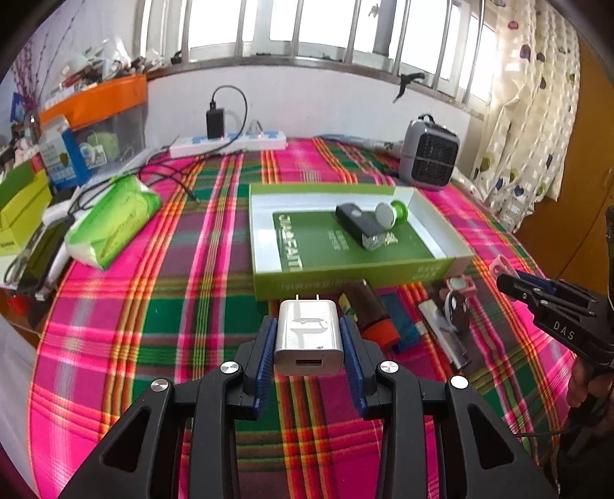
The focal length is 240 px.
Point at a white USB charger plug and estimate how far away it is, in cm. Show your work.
Location: (309, 340)
Edge pixels: (276, 338), (341, 337)
Size in pixels = sqrt((341 - 276)^2 + (338 - 337)^2) = 65 px
True size: about 2.9 cm
Distance from the camera = focal length * true size / size in pixels = 240 * 2.9 / 65 = 10.7 cm
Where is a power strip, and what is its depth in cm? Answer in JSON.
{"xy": [234, 147], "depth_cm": 43.3}
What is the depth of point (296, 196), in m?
0.290
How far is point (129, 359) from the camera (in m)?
0.138
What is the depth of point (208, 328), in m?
0.173
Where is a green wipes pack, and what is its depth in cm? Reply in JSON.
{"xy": [111, 223], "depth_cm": 20.3}
